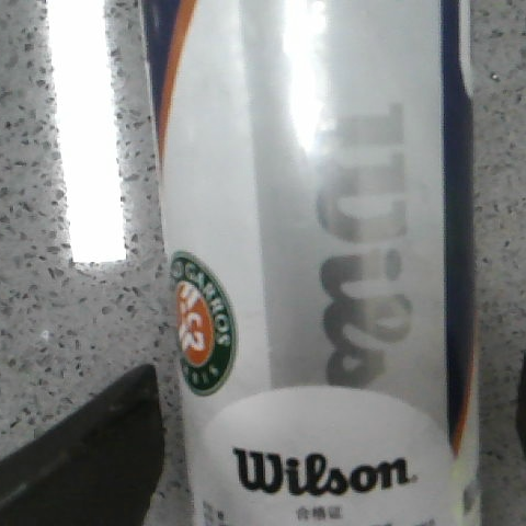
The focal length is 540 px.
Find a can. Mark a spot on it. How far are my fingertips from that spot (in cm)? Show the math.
Where the fingertips would meet: pixel (344, 398), depth ≈ 11.7 cm
Can: pixel (316, 125), depth ≈ 7.7 cm
Ahead = object depth − fingertip depth = 7.7 − 11.7 = -4.0 cm
Right of the fingertips ≈ -0.5 cm
Down from the fingertips ≈ -5.0 cm
Total distance = √(ahead² + right² + down²) = √((-4.0)² + (-0.5)² + (-5.0)²) = 6.4 cm
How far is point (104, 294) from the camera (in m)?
0.16
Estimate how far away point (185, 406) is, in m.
0.10
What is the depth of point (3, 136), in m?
0.15
